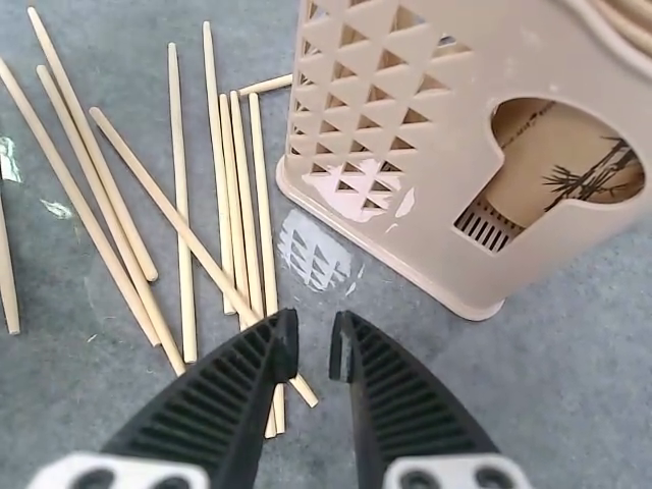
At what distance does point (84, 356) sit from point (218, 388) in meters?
0.141

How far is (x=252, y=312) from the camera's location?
22.2 centimetres

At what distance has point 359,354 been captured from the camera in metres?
0.110

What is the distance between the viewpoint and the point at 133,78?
0.275 metres

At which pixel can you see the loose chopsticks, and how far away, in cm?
[246, 203], 24.7 cm

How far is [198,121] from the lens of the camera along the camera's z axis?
0.270 meters

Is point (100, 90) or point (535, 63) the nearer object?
point (535, 63)

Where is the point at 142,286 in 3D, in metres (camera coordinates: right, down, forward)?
(-0.092, 0.020, 0.218)

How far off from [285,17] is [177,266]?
7.81 inches

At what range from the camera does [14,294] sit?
0.209 metres

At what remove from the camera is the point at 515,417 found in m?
0.228

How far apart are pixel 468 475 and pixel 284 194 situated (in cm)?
20.0

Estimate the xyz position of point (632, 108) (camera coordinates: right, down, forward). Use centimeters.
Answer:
(7.5, -3.5, 11.7)

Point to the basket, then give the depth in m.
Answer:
(408,153), 0.180 m

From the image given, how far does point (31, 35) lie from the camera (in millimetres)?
276

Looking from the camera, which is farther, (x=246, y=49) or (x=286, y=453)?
(x=246, y=49)

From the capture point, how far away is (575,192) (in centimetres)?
15.3

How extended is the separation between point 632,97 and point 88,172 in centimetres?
23.9

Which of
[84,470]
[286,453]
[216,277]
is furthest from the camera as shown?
[216,277]
